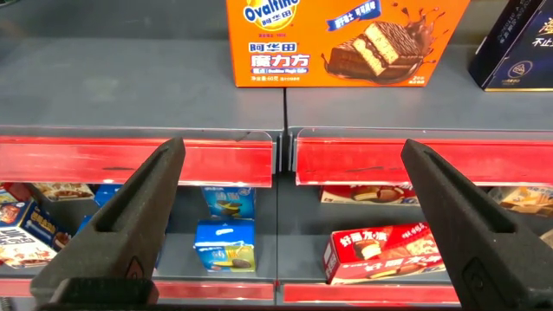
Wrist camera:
Input: Looking at this photo, what's the depth of the orange box near (347, 39) (m)? Tell me briefly.
Output: 0.232 meters, roughly.
Input: Looking at this photo, what's the depth of the spot at (34, 237) (m)? Tell me briefly.
Output: 0.470 meters, roughly.
Input: Looking at this photo, what's the depth of the spot at (548, 228) (m)? Tell me briefly.
Output: 0.624 meters, roughly.
Input: Looking at this photo, what's the depth of the spot at (536, 220) (m)? Tell me briefly.
Output: 0.638 meters, roughly.
Input: Looking at this photo, what's the depth of the spot at (283, 106) (m)? Tell me briefly.
Output: 0.252 meters, roughly.
Input: Looking at this photo, what's the depth of the spot at (337, 74) (m)? Tell me briefly.
Output: 0.258 meters, roughly.
